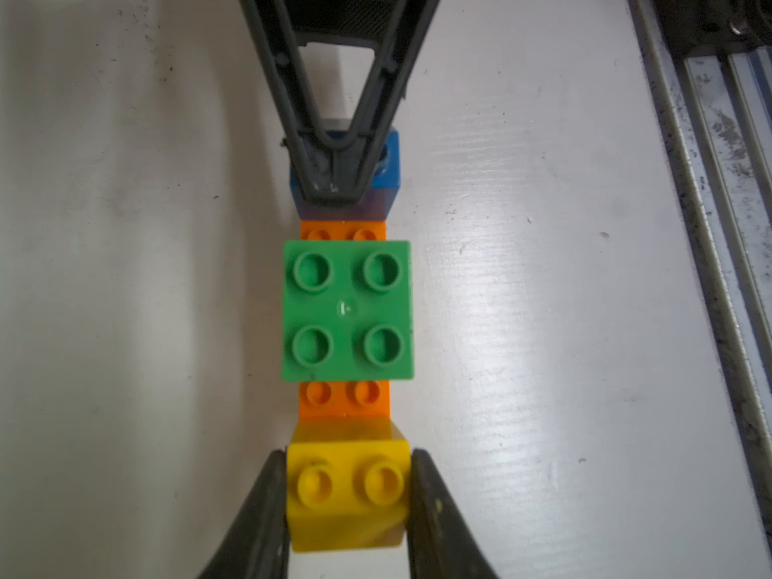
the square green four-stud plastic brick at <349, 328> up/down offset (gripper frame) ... Up by 4.0 cm.
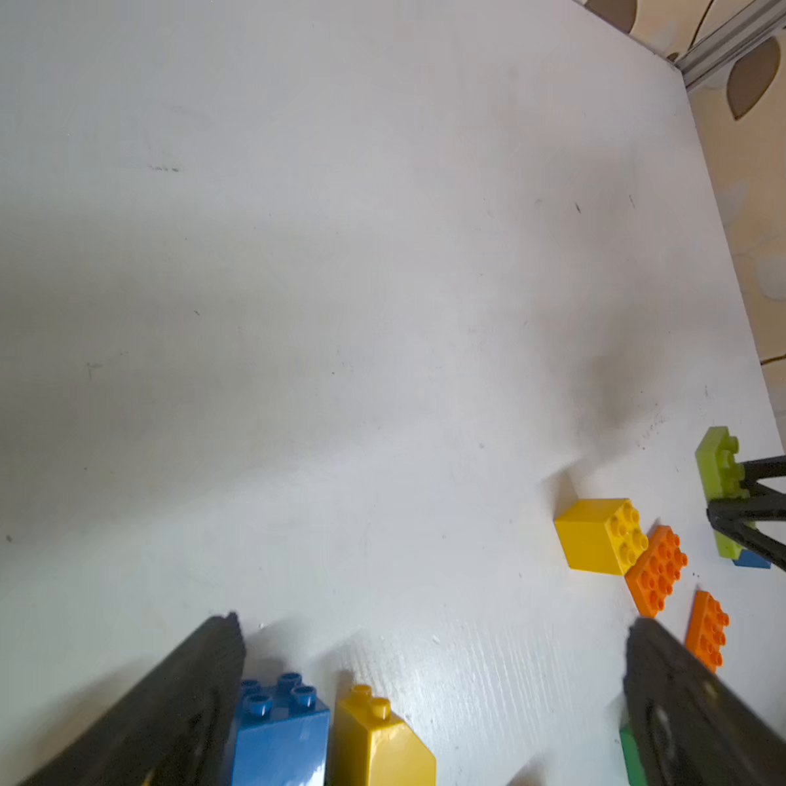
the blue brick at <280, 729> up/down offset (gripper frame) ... Down by 7.0 cm.
